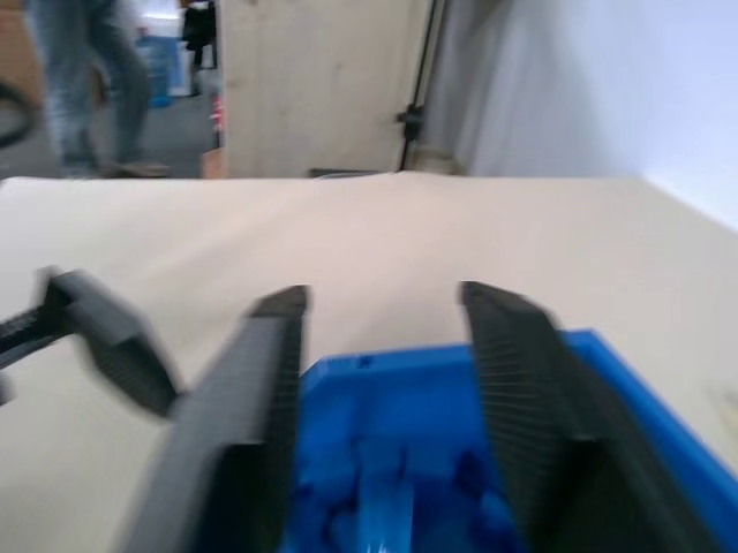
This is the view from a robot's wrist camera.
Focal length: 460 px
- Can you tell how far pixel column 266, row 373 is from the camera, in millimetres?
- approximately 65 millimetres
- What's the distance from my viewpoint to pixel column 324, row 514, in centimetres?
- approximately 19.1 centimetres
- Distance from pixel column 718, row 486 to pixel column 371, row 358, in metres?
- approximately 0.140 metres
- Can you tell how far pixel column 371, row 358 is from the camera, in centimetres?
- approximately 19.2 centimetres
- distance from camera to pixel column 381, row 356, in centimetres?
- approximately 19.4 centimetres
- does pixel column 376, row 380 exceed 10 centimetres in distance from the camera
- yes
